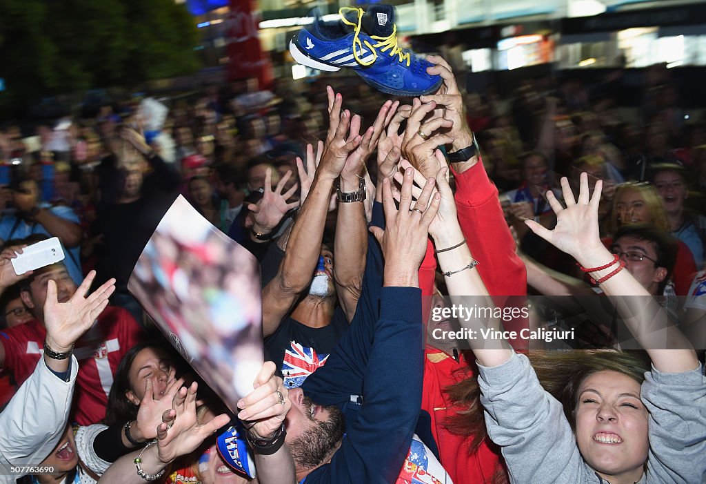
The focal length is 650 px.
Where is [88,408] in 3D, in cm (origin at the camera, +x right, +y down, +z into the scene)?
(-106, 67, 259)

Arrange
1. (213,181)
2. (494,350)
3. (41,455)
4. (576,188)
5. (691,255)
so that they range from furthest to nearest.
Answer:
(213,181) > (576,188) > (691,255) > (41,455) > (494,350)

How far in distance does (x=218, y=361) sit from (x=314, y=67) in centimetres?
113

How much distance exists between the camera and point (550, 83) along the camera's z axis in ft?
18.8

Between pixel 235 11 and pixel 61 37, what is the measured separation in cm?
248

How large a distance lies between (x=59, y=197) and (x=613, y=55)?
4743mm

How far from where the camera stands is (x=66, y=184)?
4.64 metres

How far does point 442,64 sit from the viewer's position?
2021mm

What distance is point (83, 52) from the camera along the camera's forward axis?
25.8ft

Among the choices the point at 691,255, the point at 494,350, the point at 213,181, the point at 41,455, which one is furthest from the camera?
the point at 213,181

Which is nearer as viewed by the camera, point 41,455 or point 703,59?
point 41,455

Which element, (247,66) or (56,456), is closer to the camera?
(56,456)

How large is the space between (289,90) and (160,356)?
513cm

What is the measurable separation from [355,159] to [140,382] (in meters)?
1.09

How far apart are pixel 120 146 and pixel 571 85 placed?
372 cm

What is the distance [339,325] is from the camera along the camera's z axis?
232 centimetres

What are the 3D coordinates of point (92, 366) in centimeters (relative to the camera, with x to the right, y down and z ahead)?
(-105, 50, 262)

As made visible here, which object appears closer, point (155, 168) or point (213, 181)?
point (155, 168)

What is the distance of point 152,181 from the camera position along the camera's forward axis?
3.88m

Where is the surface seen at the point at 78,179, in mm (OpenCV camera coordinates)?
(-2034, -459, 4793)

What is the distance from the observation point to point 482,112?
18.4 ft

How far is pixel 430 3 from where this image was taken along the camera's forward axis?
21.7 feet

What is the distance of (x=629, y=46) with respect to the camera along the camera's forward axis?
568 cm
